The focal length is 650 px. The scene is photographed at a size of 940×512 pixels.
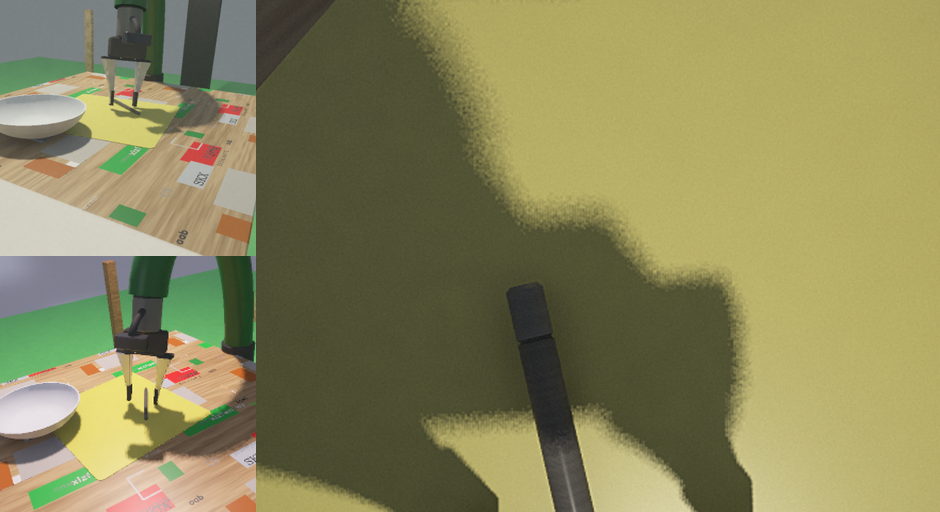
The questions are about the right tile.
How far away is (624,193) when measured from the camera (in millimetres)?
155

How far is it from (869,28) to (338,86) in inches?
5.08

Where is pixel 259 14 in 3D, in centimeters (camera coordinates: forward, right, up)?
(15.7, -7.8, 5.6)

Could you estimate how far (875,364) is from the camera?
0.503 feet

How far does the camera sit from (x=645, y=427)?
0.498 ft

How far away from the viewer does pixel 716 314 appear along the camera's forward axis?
154 millimetres

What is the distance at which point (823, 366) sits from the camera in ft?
0.503

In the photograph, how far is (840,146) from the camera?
0.513 feet

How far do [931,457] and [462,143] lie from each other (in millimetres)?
136

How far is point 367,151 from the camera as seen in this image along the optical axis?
15.5 centimetres

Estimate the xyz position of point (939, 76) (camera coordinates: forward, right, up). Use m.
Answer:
(0.158, 0.086, 0.045)

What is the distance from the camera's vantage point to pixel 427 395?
0.151 metres

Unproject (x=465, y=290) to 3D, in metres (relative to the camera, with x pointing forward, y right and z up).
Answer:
(0.153, -0.030, -0.008)

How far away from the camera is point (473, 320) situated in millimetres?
153
